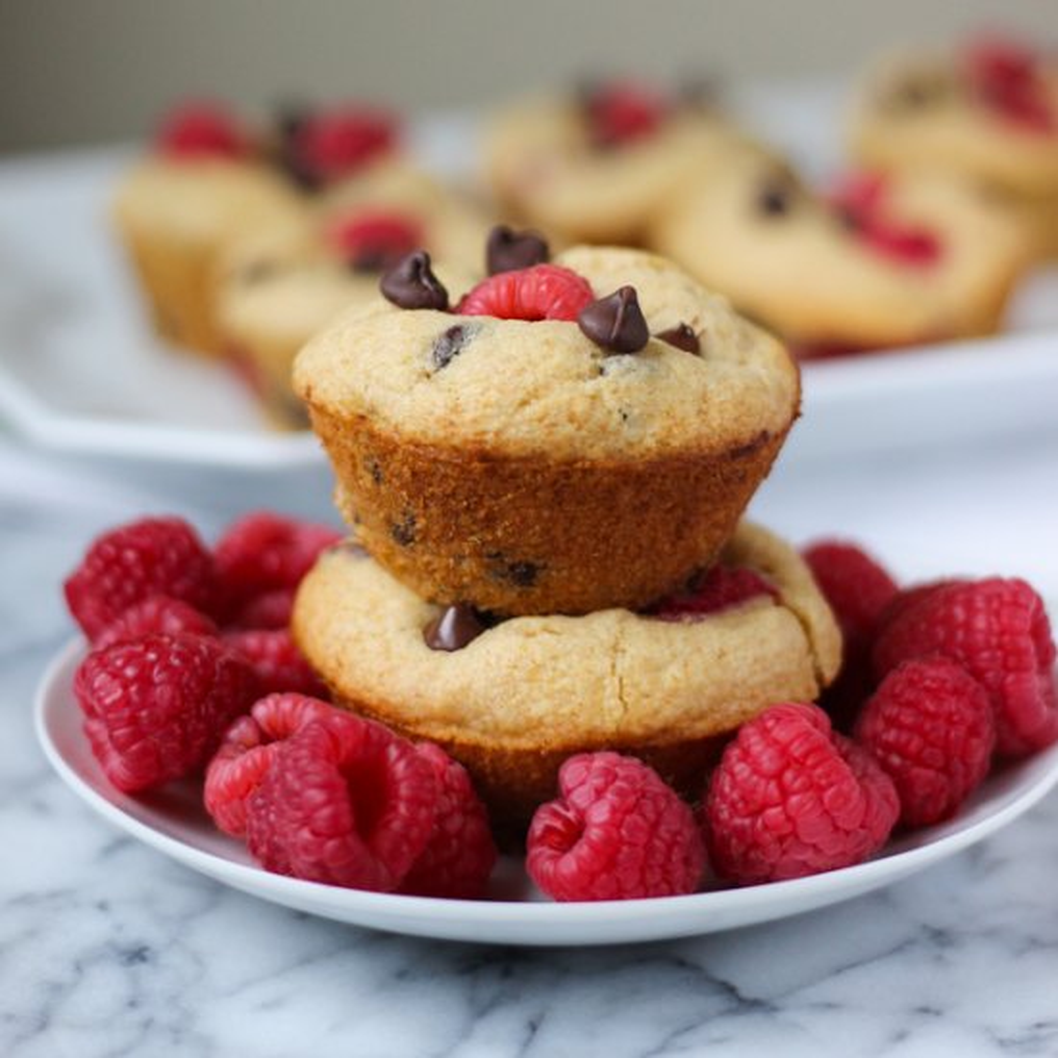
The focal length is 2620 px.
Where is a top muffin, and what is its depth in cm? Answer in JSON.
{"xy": [549, 433], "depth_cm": 32.0}
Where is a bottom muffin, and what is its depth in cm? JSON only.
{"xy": [566, 670], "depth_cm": 32.7}
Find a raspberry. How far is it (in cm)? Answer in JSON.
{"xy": [795, 799], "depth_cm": 31.0}
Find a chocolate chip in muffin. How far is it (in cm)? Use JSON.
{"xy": [414, 283], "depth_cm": 33.6}
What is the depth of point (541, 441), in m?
0.321
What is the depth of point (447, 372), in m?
0.324
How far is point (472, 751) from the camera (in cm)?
32.8
